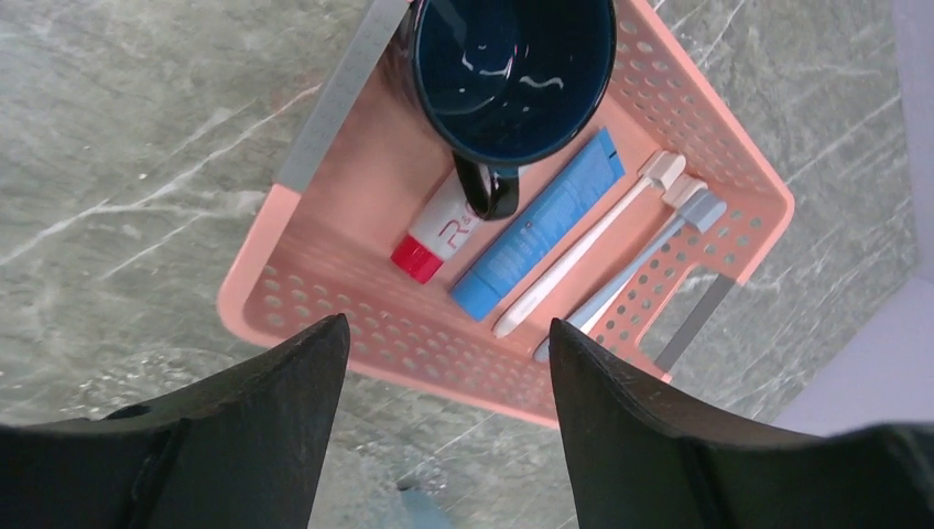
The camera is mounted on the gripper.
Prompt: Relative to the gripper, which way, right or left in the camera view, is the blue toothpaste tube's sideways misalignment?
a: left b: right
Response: b

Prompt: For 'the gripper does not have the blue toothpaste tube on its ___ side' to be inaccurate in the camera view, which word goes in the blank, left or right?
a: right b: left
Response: a

